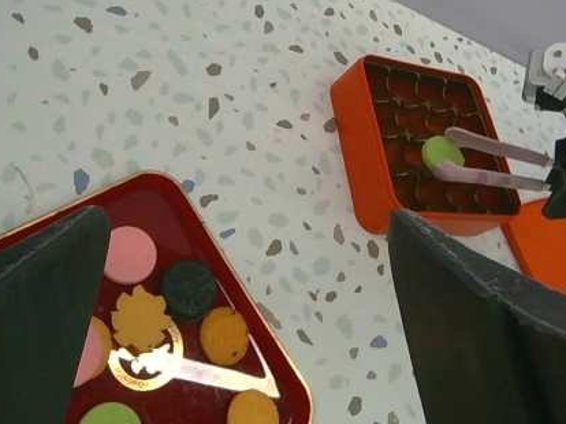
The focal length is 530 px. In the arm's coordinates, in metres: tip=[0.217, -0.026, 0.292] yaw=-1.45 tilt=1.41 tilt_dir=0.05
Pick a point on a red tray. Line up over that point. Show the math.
Red tray: pixel (181, 412)
Spot straight below the gripper: (81, 363)
Gap right in the picture ≈ 0.074 m
Gap up in the picture ≈ -0.027 m
Picture right, in the arm's axes = (cos(yaw), sin(yaw)) = (cos(-1.45), sin(-1.45)) = (0.121, -0.993)
Picture up, in the arm's axes = (-sin(yaw), cos(yaw)) = (0.993, 0.121)
Move = gap right × picture right + gap up × picture up = 0.074 × (0.121, -0.993) + (-0.027) × (0.993, 0.121) = (-0.018, -0.077) m
New position = tip + move = (0.217, -0.026) + (-0.018, -0.077) = (0.199, -0.103) m
Distance to move = √((-0.018)² + (-0.077)²) = 0.079 m
Lined up before the move (within 0.02 m)? 0.079 ≥ 0.02, so no
